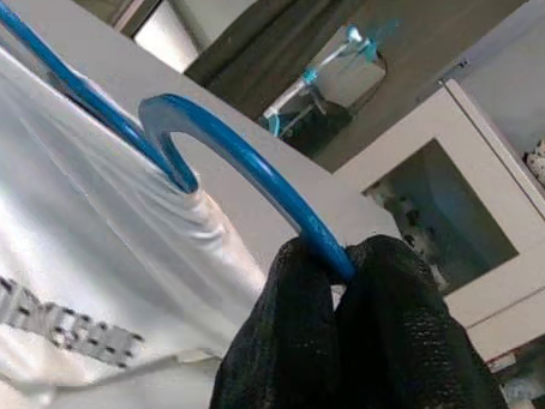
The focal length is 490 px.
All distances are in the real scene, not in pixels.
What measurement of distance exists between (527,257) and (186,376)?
67.4 centimetres

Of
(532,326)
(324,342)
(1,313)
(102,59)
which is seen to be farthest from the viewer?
(532,326)

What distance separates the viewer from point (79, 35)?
1.365 ft

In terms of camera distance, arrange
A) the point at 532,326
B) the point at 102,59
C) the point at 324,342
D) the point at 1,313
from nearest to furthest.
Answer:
the point at 324,342 → the point at 1,313 → the point at 102,59 → the point at 532,326

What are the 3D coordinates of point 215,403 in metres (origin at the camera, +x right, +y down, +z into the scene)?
(-0.008, 0.028, 0.068)

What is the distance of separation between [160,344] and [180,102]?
191mm

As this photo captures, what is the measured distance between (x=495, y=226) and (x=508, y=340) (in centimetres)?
18.9

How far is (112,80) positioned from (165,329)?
24.3cm

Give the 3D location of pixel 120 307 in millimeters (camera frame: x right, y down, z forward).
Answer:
(-73, 50, 240)

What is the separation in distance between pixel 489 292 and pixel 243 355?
820 millimetres

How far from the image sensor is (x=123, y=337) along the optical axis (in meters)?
0.24

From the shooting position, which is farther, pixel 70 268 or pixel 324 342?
pixel 70 268

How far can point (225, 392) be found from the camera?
6.8 centimetres

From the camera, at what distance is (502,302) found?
2.564 ft

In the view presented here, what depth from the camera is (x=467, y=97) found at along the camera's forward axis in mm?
818

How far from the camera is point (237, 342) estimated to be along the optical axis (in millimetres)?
74

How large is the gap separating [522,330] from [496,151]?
0.973ft

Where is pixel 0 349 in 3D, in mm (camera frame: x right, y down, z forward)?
(-114, 61, 210)

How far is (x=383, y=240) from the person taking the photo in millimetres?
86

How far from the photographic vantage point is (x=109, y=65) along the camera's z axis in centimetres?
42.2

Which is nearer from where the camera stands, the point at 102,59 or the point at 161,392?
the point at 161,392

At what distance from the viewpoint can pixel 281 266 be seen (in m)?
0.08

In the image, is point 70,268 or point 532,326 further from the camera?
point 532,326
